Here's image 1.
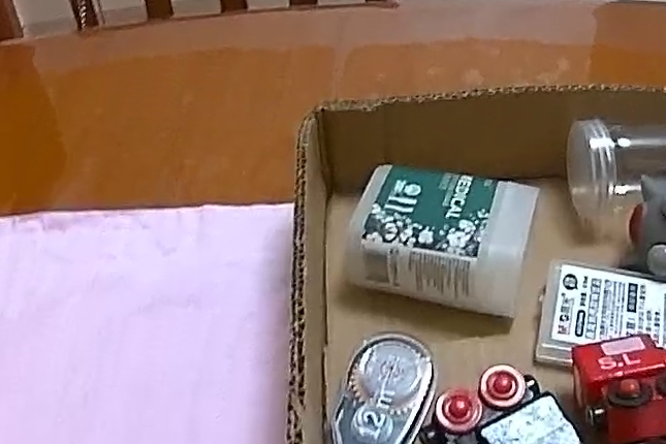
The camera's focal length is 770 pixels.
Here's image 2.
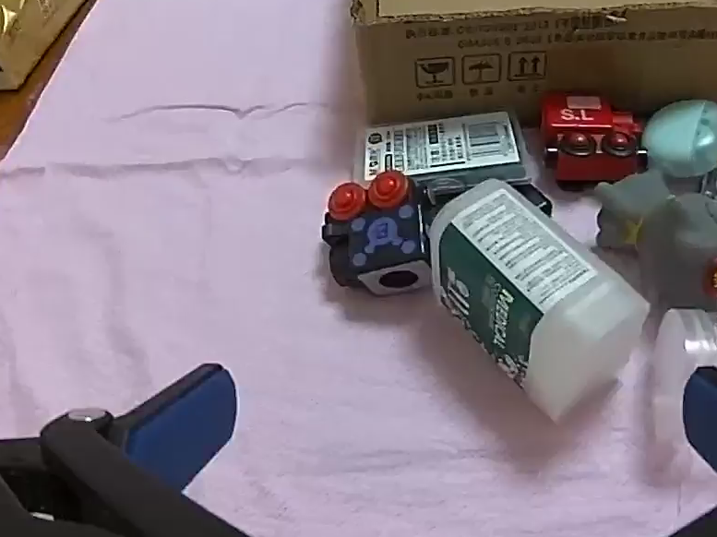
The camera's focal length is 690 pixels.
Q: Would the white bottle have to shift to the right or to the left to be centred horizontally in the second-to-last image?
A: Left.
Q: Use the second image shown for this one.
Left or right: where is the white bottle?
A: Right.
